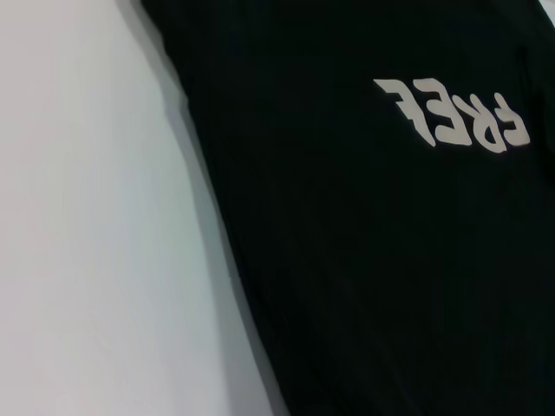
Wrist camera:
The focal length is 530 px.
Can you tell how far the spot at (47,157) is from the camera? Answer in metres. around 0.201 metres
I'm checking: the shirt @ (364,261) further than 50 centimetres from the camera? no
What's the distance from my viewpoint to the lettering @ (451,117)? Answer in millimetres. around 365 millimetres
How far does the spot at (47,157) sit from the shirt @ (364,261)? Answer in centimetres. around 14.6 centimetres
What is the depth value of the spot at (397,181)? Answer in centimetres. around 29.7 centimetres
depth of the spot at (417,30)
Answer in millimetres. around 400 millimetres
